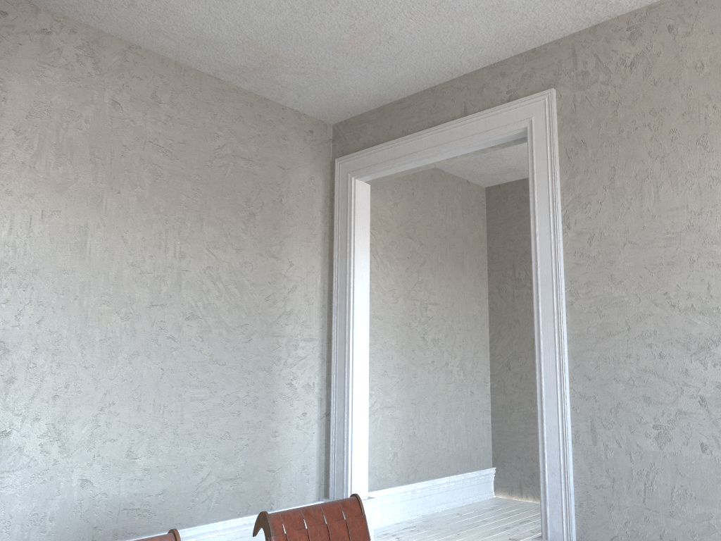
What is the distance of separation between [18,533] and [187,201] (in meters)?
2.12

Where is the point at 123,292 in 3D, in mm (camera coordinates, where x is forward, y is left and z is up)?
(3746, 1585, -133)

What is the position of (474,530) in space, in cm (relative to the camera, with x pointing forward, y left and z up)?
(499, -69, -208)

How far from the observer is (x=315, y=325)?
4.87 metres

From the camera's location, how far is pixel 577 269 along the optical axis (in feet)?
11.9

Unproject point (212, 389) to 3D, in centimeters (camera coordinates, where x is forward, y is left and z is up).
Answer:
(413, 116, -79)

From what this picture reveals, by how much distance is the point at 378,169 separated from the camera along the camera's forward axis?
15.7ft

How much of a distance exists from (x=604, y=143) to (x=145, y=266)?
113 inches

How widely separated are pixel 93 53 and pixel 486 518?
15.3 ft

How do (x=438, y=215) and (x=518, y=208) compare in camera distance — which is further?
(x=518, y=208)

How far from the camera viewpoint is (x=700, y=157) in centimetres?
325

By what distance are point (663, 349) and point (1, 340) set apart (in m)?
3.44

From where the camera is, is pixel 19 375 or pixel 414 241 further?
pixel 414 241

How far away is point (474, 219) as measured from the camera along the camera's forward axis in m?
6.75

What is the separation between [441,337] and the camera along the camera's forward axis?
606 centimetres

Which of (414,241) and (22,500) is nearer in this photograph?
(22,500)

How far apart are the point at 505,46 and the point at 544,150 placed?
0.74 metres

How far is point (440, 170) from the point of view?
20.9 ft

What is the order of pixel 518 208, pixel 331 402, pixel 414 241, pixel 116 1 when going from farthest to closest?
1. pixel 518 208
2. pixel 414 241
3. pixel 331 402
4. pixel 116 1

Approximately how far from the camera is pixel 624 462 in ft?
10.9

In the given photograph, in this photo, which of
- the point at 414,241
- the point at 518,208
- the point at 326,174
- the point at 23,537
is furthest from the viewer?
the point at 518,208

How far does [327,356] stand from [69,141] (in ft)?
7.78

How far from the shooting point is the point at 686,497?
3089 millimetres
